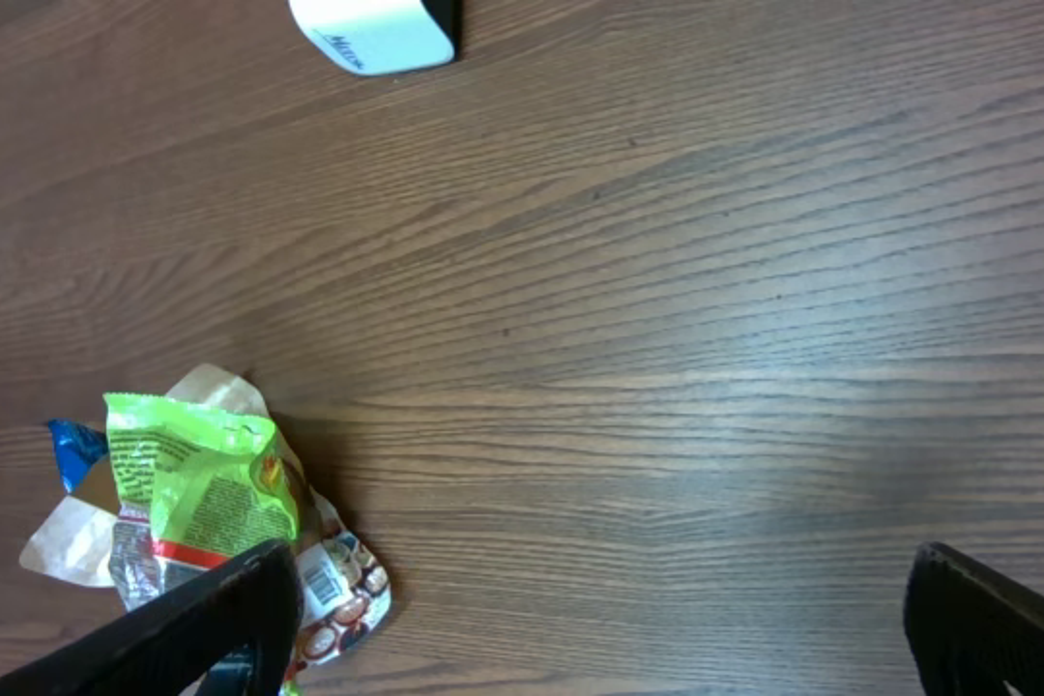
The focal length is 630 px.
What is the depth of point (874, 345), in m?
0.31
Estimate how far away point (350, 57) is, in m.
0.40
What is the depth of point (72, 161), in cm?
53.6
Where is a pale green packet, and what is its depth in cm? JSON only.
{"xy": [200, 472], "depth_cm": 34.4}
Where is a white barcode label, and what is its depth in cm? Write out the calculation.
Position in the image: (327, 590)
Opposite edges: (321, 547), (326, 612)
Size in the image = √((326 − 321)² + (612 − 547)²) = 65 px
Physical size ≈ 3.9 cm
Distance from the camera = focal length × physical size ÷ size in the image = 630 × 3.9 ÷ 65 = 37.8 cm
